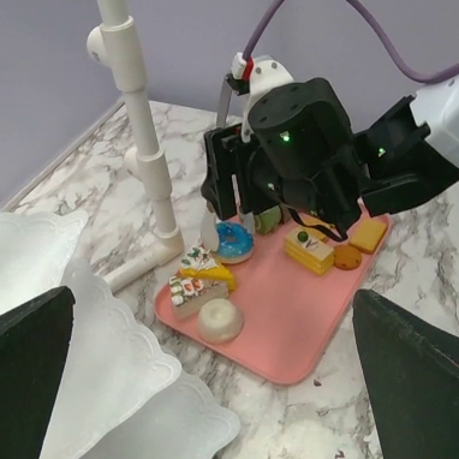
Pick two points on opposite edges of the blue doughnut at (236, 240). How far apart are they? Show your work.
True size ≈ 4.4 cm
Edges: (220, 242), (252, 242)
Size in the image = 252 − 220 = 32 px
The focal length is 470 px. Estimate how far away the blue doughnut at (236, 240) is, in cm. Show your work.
Distance from the camera = focal length × true size ÷ size in the image = 470 × 4.4 ÷ 32 = 64.6 cm
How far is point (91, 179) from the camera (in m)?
0.816
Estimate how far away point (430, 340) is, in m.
0.099
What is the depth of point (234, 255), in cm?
63.5
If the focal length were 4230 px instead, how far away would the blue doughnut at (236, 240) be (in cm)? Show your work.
Distance from the camera = focal length × true size ÷ size in the image = 4230 × 4.4 ÷ 32 = 581.6 cm
